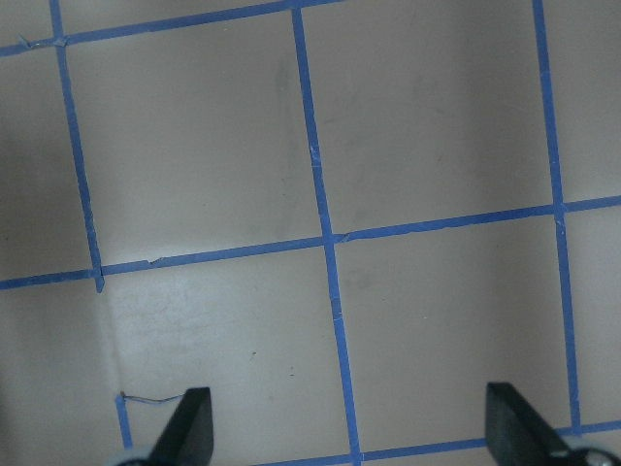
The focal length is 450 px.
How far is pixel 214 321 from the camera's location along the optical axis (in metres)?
0.482

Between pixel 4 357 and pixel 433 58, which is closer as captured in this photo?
pixel 433 58

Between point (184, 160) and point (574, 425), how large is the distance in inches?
19.71

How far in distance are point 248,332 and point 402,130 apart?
26.5 centimetres

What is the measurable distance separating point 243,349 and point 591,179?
40.2cm

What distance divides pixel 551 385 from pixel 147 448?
443 millimetres

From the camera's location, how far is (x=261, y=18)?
17.82 inches

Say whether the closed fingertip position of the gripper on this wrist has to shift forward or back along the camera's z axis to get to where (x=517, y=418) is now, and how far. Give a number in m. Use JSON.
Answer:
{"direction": "back", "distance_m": 0.038}

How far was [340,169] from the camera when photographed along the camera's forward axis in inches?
18.28

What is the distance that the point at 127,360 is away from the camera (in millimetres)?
488

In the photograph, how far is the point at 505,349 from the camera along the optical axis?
477 millimetres

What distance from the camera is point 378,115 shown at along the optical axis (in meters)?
0.458

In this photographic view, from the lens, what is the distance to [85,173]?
47.1 cm

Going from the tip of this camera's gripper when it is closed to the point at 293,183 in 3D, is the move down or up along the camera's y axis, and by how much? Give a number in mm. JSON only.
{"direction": "up", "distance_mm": 109}

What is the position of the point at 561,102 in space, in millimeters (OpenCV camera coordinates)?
(250, -131, 453)

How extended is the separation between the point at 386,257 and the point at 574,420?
26.9 cm

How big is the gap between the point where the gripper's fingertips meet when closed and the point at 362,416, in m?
0.358

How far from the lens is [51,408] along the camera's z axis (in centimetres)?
49.5

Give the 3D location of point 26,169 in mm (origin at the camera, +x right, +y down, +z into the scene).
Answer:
(-300, -67, 472)

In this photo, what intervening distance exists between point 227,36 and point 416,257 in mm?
297

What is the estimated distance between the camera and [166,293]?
480 millimetres

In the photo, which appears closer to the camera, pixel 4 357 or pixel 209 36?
pixel 209 36

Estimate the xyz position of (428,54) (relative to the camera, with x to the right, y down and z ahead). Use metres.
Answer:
(0.116, -0.178, 0.452)

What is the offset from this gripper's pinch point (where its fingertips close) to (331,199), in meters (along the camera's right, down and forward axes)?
(0.008, -0.092, 0.307)
